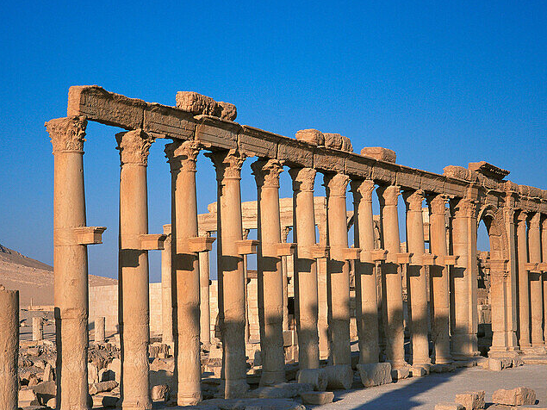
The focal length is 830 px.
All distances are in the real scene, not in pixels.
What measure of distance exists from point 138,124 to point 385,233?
12285mm

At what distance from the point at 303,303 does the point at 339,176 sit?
437cm

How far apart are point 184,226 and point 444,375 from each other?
40.4 feet

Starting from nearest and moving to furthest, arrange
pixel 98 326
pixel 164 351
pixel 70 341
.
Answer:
1. pixel 70 341
2. pixel 164 351
3. pixel 98 326

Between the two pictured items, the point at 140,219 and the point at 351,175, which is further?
the point at 351,175

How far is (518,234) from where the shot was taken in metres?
36.9

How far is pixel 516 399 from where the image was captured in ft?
60.7

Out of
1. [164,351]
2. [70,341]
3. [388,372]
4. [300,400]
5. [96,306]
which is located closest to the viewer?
[70,341]

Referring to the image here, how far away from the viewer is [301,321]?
75.7 ft

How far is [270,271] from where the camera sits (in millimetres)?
22018

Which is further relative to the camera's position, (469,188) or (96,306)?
(96,306)

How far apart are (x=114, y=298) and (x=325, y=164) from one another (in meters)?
34.9

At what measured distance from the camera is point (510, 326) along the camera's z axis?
112ft

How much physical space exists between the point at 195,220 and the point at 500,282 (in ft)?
61.2

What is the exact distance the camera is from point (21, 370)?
85.8 ft

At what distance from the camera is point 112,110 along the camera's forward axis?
17.2 m

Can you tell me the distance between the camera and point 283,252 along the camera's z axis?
21.4 metres

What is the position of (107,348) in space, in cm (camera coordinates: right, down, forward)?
(-735, 634, 3624)

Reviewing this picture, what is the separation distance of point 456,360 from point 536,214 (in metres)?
10.8

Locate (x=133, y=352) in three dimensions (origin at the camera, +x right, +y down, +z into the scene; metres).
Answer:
(-2.97, 3.12, 17.34)

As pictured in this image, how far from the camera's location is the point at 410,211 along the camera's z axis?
30.1 m

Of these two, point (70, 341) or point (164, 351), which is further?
point (164, 351)

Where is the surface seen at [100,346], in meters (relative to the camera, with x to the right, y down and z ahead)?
(-7.82, 6.40, 36.99)
